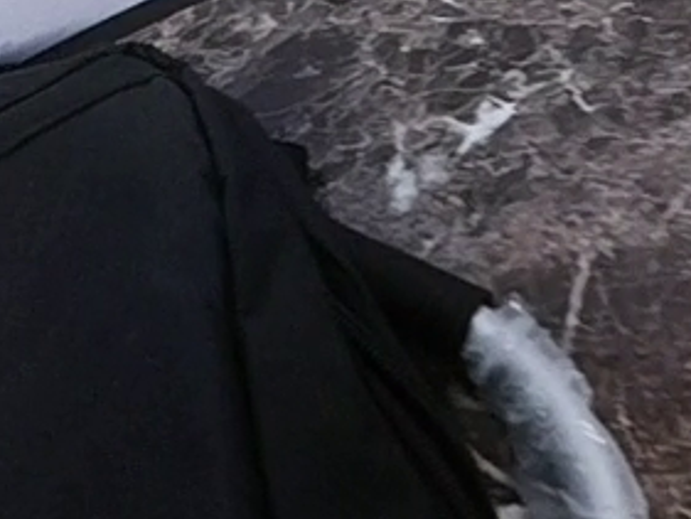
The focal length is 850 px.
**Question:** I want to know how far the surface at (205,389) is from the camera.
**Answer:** 15.9cm

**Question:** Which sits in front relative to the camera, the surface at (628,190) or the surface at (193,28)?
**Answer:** the surface at (628,190)

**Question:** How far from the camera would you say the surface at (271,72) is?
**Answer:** 25.8cm

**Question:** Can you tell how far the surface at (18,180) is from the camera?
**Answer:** 20.8cm

